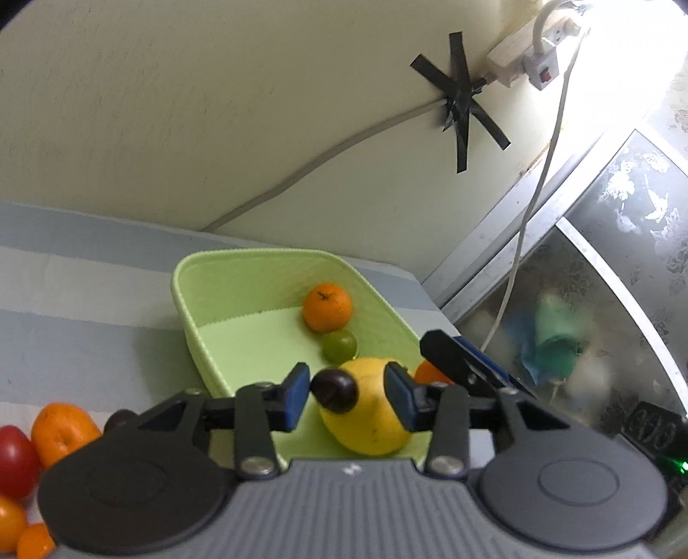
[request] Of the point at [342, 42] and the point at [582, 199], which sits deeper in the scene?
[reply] The point at [582, 199].
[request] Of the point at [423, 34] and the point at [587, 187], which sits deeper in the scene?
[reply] The point at [587, 187].
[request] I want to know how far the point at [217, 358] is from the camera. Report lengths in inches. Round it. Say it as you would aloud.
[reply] Eight inches.
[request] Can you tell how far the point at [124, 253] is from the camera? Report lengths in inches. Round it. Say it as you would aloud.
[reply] Eight inches.
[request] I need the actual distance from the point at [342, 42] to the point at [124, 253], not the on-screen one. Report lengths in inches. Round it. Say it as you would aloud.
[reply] Ten inches.
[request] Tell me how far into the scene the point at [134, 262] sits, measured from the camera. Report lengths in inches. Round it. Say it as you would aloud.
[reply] Eight inches.
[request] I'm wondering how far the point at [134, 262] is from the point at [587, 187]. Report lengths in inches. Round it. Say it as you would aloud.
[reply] Twenty-six inches.
